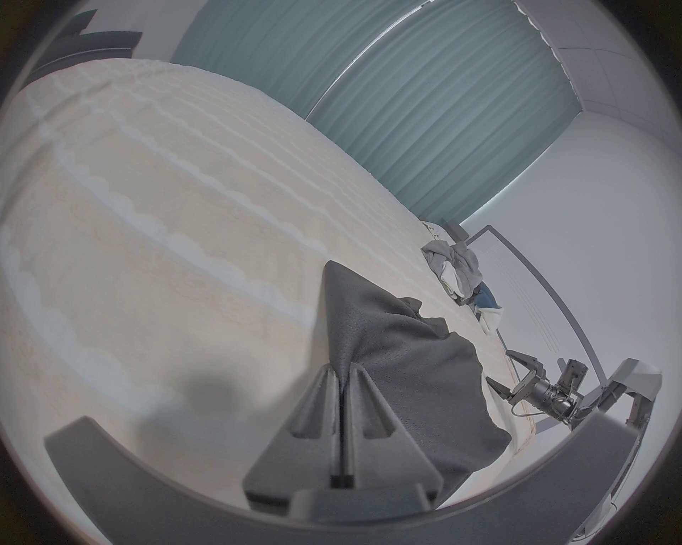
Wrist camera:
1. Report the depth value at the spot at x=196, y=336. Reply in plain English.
The depth of the spot at x=196, y=336 is 6.9 cm.
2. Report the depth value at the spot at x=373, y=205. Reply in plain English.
The depth of the spot at x=373, y=205 is 48.7 cm.
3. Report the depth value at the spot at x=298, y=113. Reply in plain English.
The depth of the spot at x=298, y=113 is 114.9 cm.
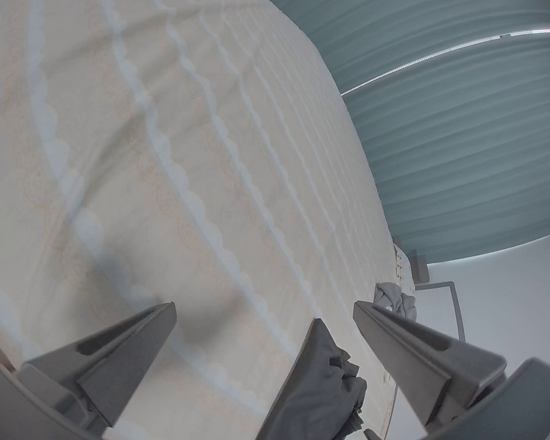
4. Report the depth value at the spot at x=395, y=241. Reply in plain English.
The depth of the spot at x=395, y=241 is 162.3 cm.
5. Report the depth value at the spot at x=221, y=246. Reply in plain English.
The depth of the spot at x=221, y=246 is 16.4 cm.
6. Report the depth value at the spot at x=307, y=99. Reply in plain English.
The depth of the spot at x=307, y=99 is 44.7 cm.
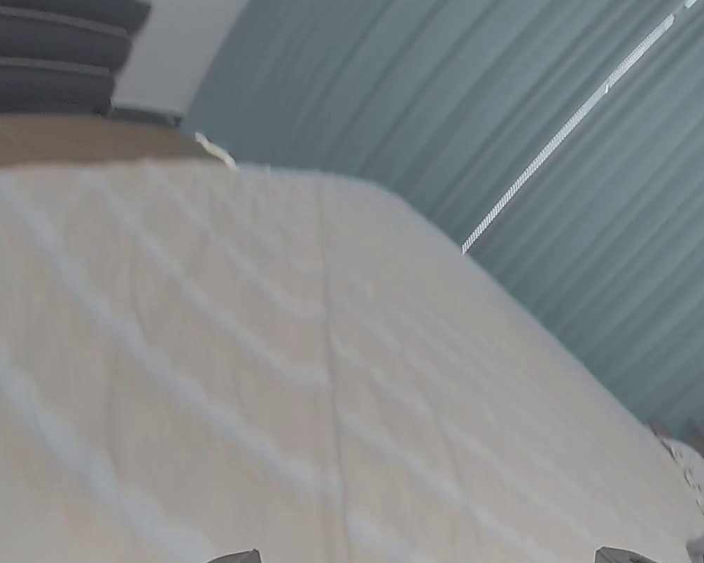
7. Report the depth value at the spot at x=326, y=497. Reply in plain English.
The depth of the spot at x=326, y=497 is 18.6 cm.
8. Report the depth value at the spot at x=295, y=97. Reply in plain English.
The depth of the spot at x=295, y=97 is 176.8 cm.
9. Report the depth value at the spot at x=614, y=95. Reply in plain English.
The depth of the spot at x=614, y=95 is 124.3 cm.
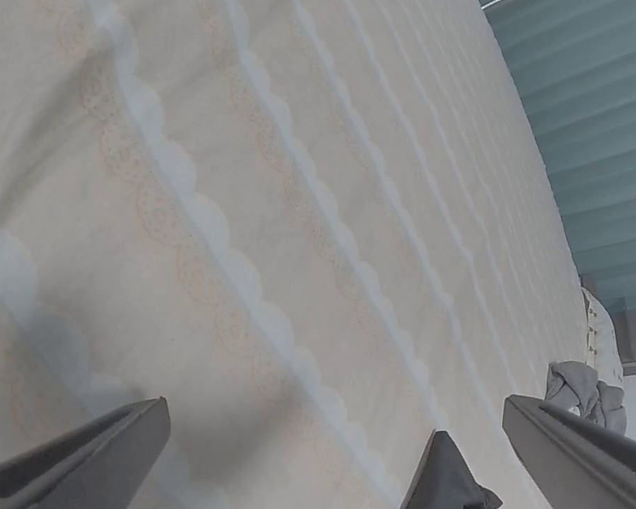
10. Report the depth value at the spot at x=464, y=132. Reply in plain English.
The depth of the spot at x=464, y=132 is 44.7 cm.
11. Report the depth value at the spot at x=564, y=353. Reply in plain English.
The depth of the spot at x=564, y=353 is 72.5 cm.
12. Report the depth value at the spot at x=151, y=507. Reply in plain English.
The depth of the spot at x=151, y=507 is 11.2 cm.
